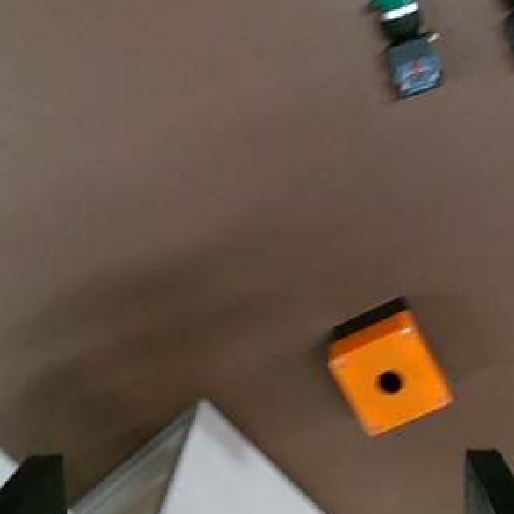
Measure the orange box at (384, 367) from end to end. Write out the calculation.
Actual size ≈ 9.6 cm
Opposite edges: (361, 317), (409, 420)
Size in the image = √((409 − 361)² + (420 − 317)²) = 114 px
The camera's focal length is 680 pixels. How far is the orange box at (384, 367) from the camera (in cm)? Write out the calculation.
Depth = focal length × actual size / size in the image = 680 × 9.6 / 114 = 57.3 cm
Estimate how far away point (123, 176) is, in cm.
58.9
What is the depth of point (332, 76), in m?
0.552
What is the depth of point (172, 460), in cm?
59.4
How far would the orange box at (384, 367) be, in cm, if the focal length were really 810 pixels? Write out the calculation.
Depth = focal length × actual size / size in the image = 810 × 9.6 / 114 = 68.2 cm
